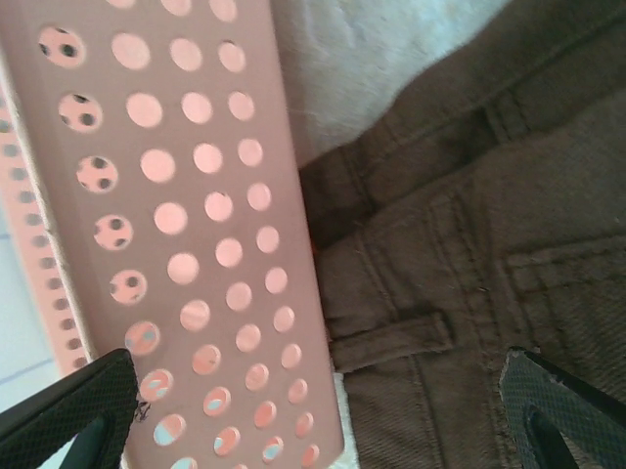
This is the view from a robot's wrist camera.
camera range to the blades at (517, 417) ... No blades visible
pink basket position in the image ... (186, 215)
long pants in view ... Yes
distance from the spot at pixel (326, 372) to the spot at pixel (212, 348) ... 0.056 m
